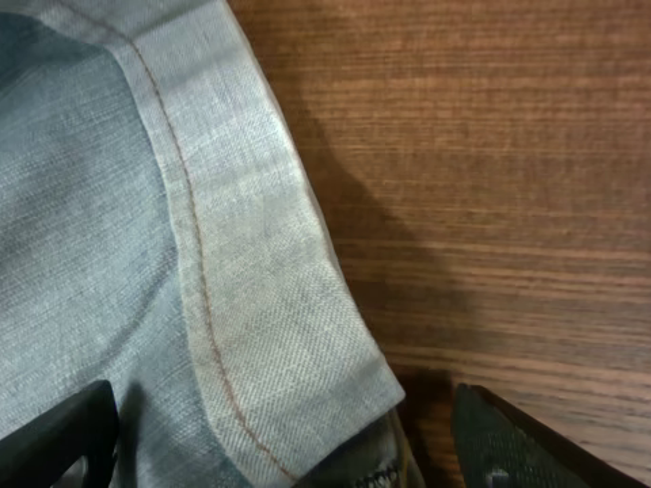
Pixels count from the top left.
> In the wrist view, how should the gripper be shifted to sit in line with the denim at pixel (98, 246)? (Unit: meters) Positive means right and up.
-0.052, 0.022
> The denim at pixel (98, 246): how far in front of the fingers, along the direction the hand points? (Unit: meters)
0.033
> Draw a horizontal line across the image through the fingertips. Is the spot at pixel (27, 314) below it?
no
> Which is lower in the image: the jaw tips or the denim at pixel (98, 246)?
the jaw tips
